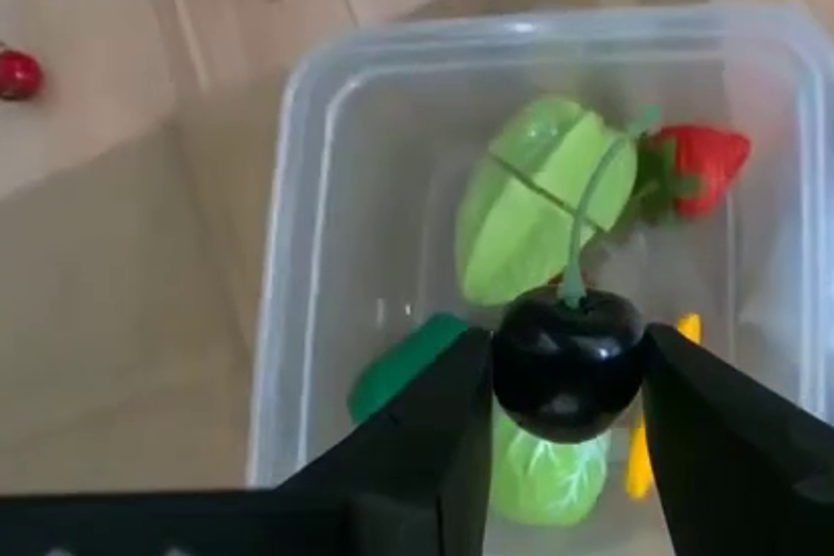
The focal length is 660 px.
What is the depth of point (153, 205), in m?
0.298
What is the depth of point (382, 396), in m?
0.219
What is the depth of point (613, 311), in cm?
10.2
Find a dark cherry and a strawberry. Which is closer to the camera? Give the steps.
Dark cherry: pixel (569, 354), depth ≈ 9.7 cm
Strawberry: pixel (690, 153), depth ≈ 21.6 cm
Comparison: 9.7 < 21.6
Closer: dark cherry
